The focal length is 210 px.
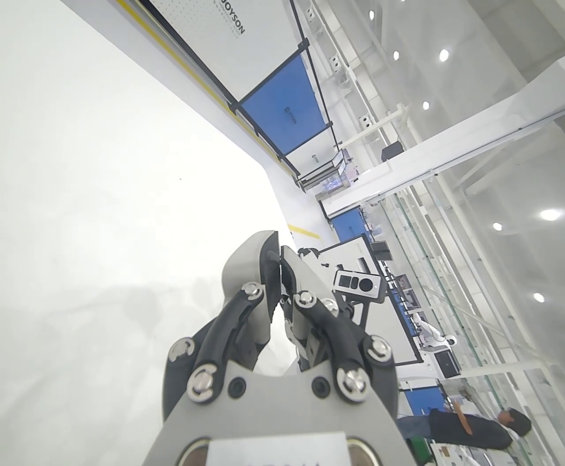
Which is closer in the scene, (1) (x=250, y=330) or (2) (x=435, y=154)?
(1) (x=250, y=330)

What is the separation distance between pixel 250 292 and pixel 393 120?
4.83 meters

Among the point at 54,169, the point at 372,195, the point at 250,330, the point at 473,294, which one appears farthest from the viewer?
the point at 473,294

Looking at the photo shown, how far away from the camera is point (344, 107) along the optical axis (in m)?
3.95

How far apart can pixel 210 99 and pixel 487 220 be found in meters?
4.37

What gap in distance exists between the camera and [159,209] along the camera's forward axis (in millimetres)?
268

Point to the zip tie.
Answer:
(270, 255)

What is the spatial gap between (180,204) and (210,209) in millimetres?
66

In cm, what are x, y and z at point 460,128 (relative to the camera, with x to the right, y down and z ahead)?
(214.4, -137.4, 228.9)

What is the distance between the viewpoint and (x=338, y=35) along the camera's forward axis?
3892 mm

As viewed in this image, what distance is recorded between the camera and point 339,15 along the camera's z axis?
3.80 meters

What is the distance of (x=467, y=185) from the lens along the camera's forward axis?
333.0 centimetres

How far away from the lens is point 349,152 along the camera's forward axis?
4.07 metres

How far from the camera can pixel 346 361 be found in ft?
0.22

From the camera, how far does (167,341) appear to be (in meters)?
0.21

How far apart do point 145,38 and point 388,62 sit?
425.2 centimetres

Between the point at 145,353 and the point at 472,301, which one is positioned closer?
the point at 145,353

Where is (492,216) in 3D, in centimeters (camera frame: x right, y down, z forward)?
(339.9, -46.7, 307.3)
